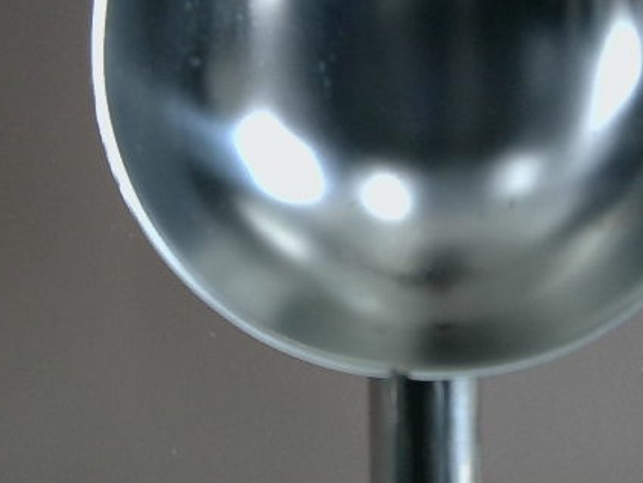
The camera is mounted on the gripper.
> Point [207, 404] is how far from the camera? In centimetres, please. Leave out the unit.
24.8
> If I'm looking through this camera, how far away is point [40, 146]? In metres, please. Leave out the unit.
0.226
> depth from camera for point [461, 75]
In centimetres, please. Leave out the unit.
11.9
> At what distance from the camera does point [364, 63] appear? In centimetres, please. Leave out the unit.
11.9
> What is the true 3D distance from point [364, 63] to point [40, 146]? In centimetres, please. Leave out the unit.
14.3
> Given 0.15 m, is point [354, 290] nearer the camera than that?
Yes.
